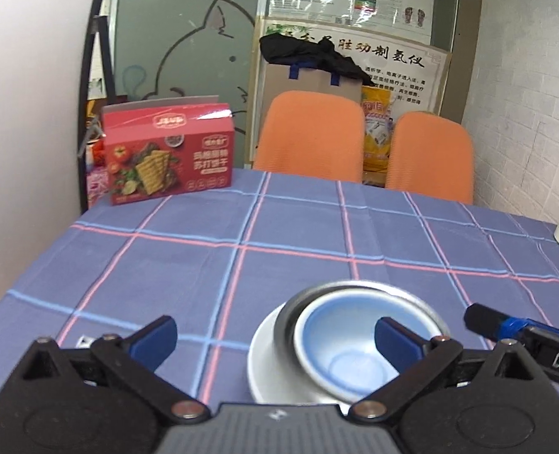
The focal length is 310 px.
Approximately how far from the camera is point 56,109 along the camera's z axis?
487mm

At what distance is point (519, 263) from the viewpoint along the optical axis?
0.437m

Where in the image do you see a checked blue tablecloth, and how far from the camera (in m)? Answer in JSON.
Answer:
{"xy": [312, 234], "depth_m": 0.450}

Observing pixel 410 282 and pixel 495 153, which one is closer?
pixel 410 282

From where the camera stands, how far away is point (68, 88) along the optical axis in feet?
1.645

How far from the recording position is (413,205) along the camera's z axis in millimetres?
577

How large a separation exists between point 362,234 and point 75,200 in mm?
676

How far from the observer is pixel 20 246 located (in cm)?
45.5

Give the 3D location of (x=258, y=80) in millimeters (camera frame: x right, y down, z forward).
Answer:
(-97, -673, 1302)

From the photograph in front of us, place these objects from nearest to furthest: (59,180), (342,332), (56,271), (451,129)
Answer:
(342,332) < (56,271) < (59,180) < (451,129)

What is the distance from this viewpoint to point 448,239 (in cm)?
47.9

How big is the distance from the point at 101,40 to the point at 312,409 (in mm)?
724

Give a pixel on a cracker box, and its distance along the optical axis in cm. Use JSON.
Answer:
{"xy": [167, 155], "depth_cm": 47.8}

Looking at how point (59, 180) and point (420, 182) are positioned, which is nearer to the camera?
point (59, 180)

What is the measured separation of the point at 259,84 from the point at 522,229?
1182 mm

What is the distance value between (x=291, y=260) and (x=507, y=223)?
55.4cm

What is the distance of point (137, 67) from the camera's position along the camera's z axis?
1.390 meters

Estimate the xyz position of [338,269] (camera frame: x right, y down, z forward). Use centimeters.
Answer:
(7.5, 5.3, 38.3)

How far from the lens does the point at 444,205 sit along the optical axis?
23.77 inches
